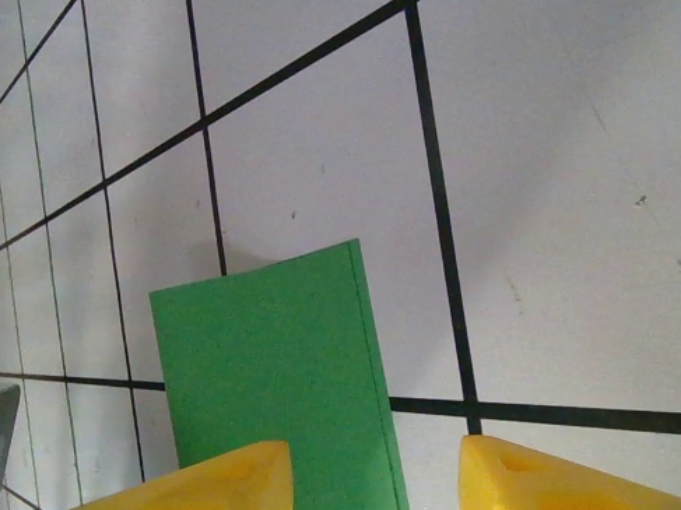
From where the picture was taken, the spot at pixel (578, 144) is about 11cm away.
A straight line from the spot at pixel (319, 153) to the spot at pixel (241, 236) would be 5cm long.
The spot at pixel (578, 144) lies at a distance from the spot at pixel (470, 461) of about 6cm.
In the real scene, the spot at pixel (11, 106) and the spot at pixel (459, 178) are separated by 38cm, point to point.
The spot at pixel (319, 153) lies at roughly 16cm from the camera.
